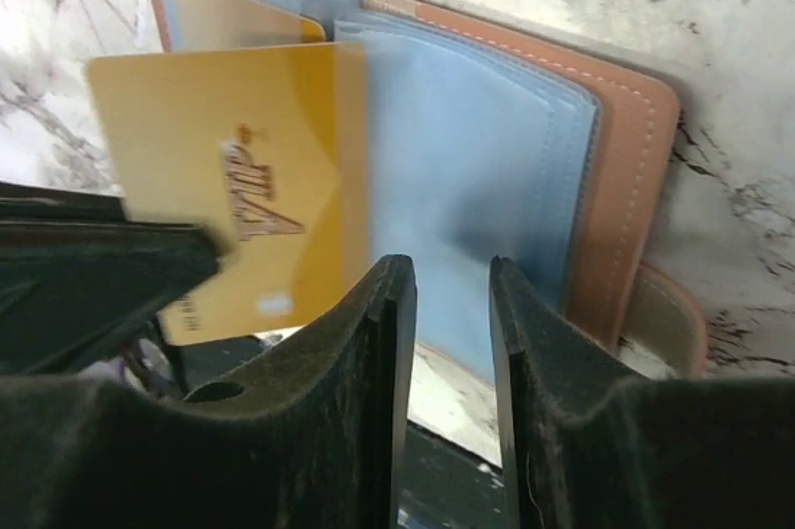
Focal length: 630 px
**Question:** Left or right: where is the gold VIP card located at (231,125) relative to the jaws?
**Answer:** In this image, the gold VIP card located at (231,125) sits on the gripper's left.

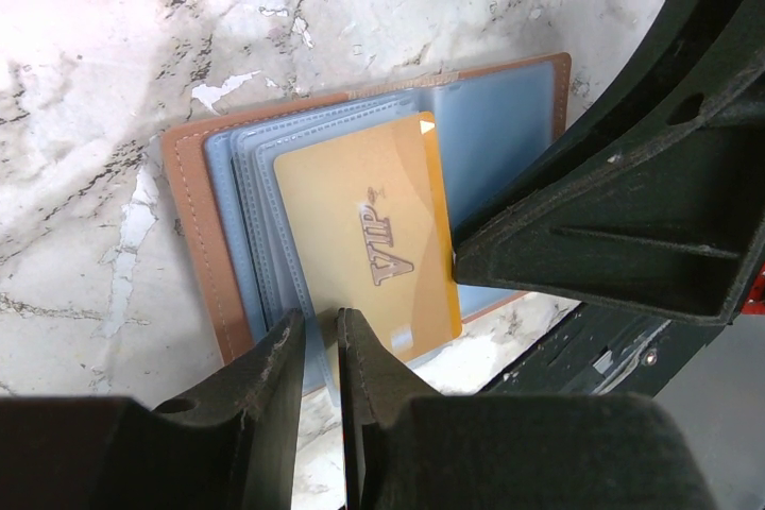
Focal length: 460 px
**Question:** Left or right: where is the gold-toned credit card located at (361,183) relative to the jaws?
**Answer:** In this image, the gold-toned credit card located at (361,183) sits on the gripper's right.

